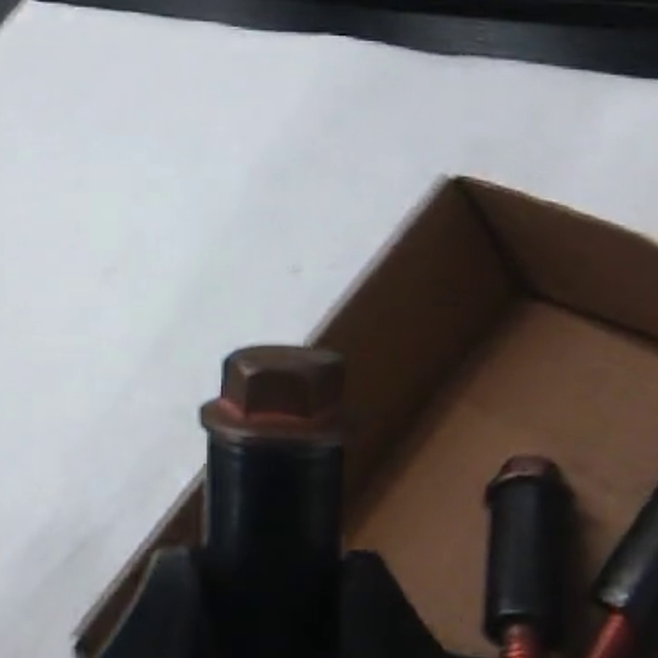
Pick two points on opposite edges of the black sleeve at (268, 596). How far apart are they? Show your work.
Real size ≈ 1.6 cm
Opposite edges: (204, 595), (338, 598)
Size in the image = √((338 - 204)² + (598 - 595)²) = 134 px
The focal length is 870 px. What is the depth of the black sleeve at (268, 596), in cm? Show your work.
Distance from the camera = focal length × real size / size in the image = 870 × 1.6 / 134 = 10.4 cm
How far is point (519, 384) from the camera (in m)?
0.23
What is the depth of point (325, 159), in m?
0.32
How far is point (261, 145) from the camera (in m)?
0.35
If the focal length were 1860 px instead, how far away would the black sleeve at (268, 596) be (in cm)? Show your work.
Distance from the camera = focal length × real size / size in the image = 1860 × 1.6 / 134 = 22.2 cm
